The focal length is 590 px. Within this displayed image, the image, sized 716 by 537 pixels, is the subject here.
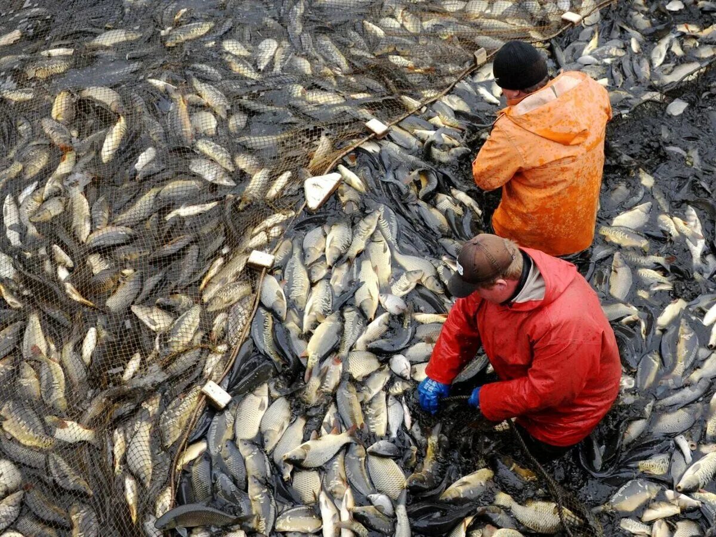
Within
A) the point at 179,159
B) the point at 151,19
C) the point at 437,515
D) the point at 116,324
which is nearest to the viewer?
the point at 437,515

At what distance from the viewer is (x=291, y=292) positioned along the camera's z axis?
4613 mm

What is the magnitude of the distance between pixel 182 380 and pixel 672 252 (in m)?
4.13

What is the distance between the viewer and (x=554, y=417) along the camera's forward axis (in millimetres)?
3523

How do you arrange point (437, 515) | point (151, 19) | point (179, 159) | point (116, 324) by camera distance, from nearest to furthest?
point (437, 515), point (116, 324), point (179, 159), point (151, 19)

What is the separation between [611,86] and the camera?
637 cm

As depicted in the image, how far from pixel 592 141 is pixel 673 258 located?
1633 millimetres

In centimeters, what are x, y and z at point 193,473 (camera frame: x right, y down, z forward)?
(-106, 133, 383)

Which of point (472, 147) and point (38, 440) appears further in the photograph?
point (472, 147)

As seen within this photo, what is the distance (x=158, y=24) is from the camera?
255 inches

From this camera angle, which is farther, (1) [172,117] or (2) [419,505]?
(1) [172,117]

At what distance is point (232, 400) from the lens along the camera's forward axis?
412 cm

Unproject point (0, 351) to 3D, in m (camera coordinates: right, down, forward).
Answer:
(-2.60, 0.60, 4.30)

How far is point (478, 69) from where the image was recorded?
6.28 metres

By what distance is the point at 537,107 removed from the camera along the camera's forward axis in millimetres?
3914

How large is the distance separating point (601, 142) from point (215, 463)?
134 inches

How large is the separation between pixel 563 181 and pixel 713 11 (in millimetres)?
4831

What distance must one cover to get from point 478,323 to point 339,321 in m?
1.42

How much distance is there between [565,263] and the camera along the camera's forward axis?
3119mm

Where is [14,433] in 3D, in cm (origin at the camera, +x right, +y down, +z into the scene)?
(-231, 111, 397)

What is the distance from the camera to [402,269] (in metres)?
4.81

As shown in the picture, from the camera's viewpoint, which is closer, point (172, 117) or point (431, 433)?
point (431, 433)

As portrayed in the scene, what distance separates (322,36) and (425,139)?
6.06ft
